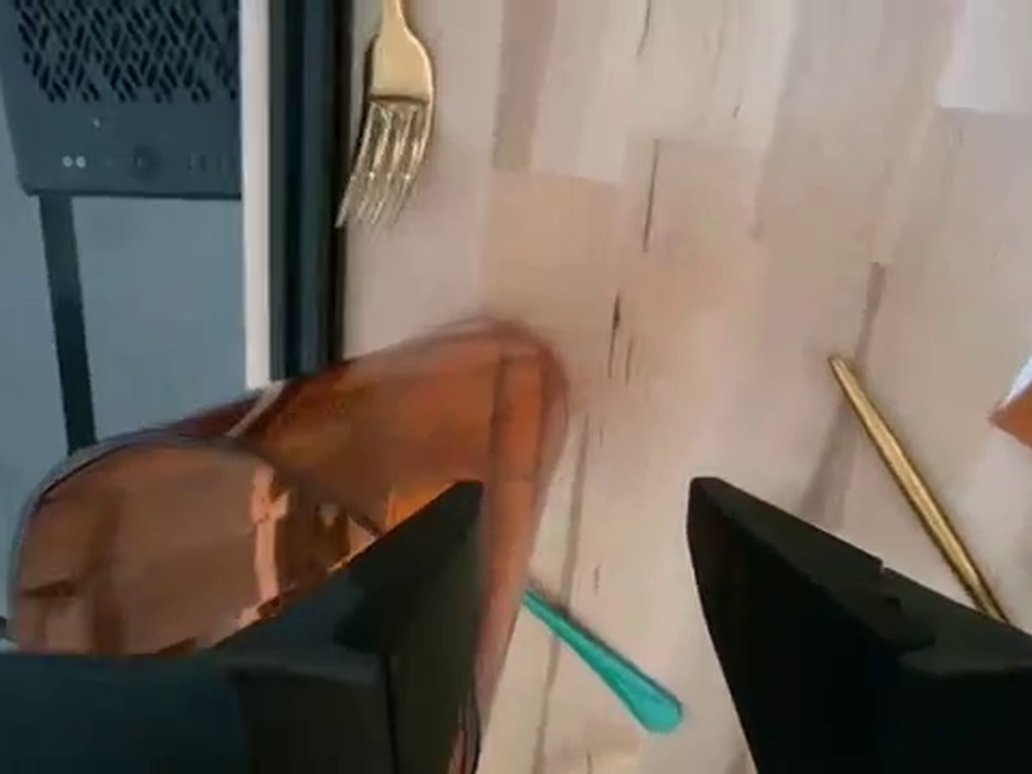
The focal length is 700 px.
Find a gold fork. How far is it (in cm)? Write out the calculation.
Pixel: (390, 119)
Edges: (363, 112), (431, 125)
Size in the image = sqrt((431 - 363)^2 + (125 - 112)^2) = 69 px
Actual size: about 2.4 cm
Distance from the camera = focal length * actual size / size in the image = 700 * 2.4 / 69 = 24.3 cm
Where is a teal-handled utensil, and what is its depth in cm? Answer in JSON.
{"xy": [603, 671], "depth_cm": 28.1}
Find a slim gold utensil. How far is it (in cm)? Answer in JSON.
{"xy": [914, 493], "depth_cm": 22.7}
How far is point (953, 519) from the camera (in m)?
0.233
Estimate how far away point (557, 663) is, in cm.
28.8
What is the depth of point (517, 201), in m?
0.234
